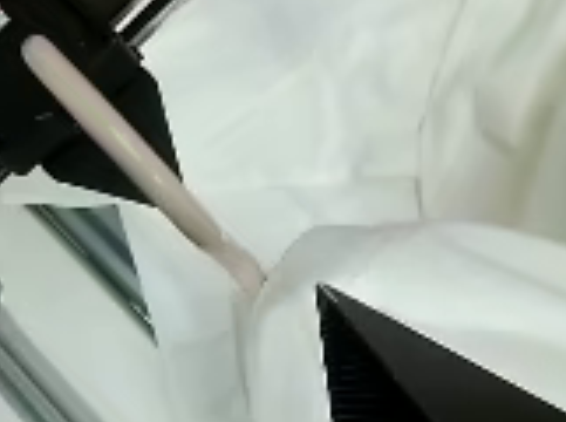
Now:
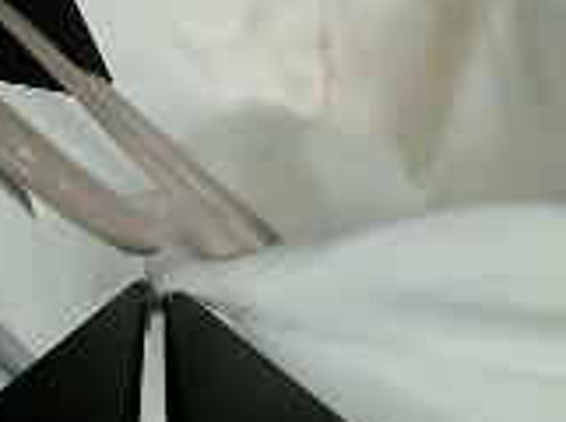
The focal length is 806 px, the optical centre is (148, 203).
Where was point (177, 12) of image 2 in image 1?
[287, 163]
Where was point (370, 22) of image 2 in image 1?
[462, 176]
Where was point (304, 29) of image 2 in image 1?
[401, 180]
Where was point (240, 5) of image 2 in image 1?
[344, 158]
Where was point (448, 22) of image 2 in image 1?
[534, 177]
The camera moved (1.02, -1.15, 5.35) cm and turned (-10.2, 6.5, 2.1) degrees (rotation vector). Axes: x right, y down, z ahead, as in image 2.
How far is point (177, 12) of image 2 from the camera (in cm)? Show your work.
Match in image 1: (287, 163)
Lens distortion: small
Without the rotation = (287, 163) rotated by (10.2, -6.5, -2.1) degrees = (192, 14)
Parallax in x = 192 - 177 = 15 px
Pixels from centre = 192 - 148 = 44 px
Depth = (focal length · move right - pixels from centre · move ahead) / parallax = (806 · 1.02 - 44 · 5.35) / 15 = (822.12 - 235.4) / 15 = 586.72 / 15 = 39.1 cm
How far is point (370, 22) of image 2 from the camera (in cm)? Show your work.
Match in image 1: (462, 176)
Lens distortion: small
Without the rotation = (462, 176) rotated by (10.2, -6.5, -2.1) degrees = (363, 24)
Parallax in x = 363 - 370 = -7 px, too small to triangulate
Depth by eye ≈ 37.5 cm
